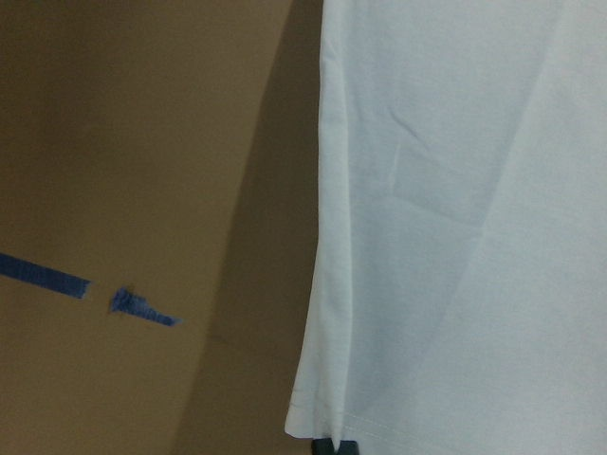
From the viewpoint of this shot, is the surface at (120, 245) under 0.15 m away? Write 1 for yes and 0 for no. 0
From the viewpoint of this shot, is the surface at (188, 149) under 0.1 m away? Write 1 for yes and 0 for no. 0
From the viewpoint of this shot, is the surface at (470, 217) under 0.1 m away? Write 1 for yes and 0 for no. 0
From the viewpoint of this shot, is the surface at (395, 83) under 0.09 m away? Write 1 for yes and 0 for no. 0
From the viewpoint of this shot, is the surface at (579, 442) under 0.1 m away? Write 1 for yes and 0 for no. 0
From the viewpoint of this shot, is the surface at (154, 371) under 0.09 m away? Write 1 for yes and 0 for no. 0
